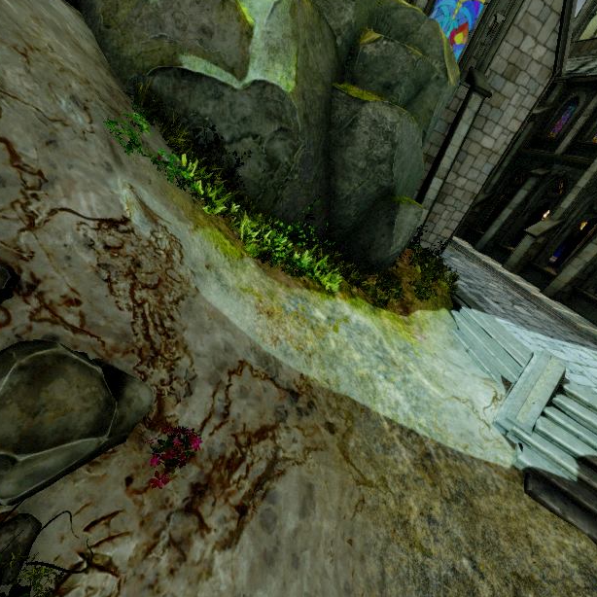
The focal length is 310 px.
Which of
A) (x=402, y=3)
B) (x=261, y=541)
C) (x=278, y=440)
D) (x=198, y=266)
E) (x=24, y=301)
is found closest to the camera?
(x=24, y=301)

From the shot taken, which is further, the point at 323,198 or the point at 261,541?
the point at 323,198

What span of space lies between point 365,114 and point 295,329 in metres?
5.63

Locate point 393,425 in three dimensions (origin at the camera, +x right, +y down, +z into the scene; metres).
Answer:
(1.61, 2.16, 5.26)

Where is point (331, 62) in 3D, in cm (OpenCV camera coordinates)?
(77, -559, 748)

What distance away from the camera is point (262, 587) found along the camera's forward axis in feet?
9.39

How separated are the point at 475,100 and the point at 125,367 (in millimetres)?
13608

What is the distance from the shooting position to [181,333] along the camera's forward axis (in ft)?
12.3

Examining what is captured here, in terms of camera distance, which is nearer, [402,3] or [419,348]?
[419,348]

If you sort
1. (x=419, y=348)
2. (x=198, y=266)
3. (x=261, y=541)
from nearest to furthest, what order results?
(x=261, y=541) → (x=198, y=266) → (x=419, y=348)

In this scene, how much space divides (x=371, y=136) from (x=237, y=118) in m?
3.30

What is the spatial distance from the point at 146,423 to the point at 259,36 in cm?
719

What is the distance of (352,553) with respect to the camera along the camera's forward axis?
3588 mm

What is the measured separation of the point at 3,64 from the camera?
350 cm

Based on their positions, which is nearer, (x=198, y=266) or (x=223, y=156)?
(x=198, y=266)

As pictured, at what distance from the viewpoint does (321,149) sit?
772cm

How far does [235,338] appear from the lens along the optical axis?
4.29 m

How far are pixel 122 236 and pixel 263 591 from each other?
4036mm

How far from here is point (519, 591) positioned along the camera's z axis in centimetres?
407

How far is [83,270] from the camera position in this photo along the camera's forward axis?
327 cm

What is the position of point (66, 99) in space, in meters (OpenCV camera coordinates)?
(-2.95, -2.53, 4.00)

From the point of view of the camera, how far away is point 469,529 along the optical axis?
449 centimetres

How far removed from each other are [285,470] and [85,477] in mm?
2057
